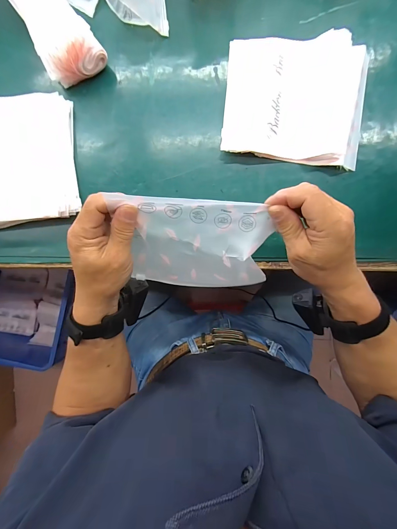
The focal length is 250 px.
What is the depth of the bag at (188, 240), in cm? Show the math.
Endpoints: (108, 210), (272, 222)
Actual span ≈ 19.3 cm
Span in the image = √((272 - 108)² + (222 - 210)²) = 164 px
Depth = focal length · actual span / span in the image = 250 · 19.3 / 164 = 29.4 cm
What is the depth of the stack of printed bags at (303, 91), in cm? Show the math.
Endpoints: (225, 98), (364, 98)
Actual span ≈ 21.5 cm
Span in the image = 364 - 225 = 139 px
Depth = focal length · actual span / span in the image = 250 · 21.5 / 139 = 38.7 cm
